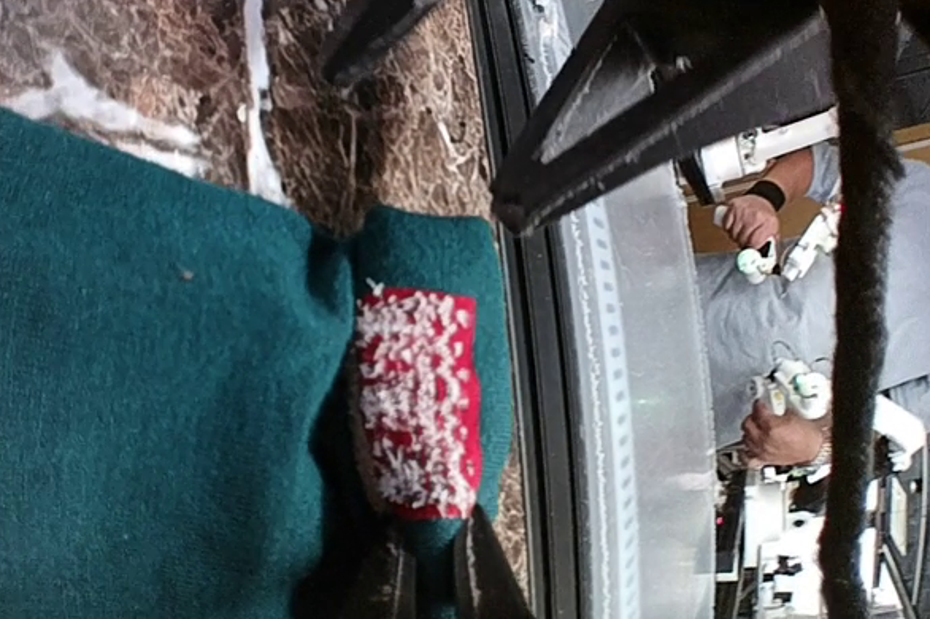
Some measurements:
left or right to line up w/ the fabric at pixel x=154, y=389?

left

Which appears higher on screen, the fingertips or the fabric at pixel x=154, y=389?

the fabric at pixel x=154, y=389

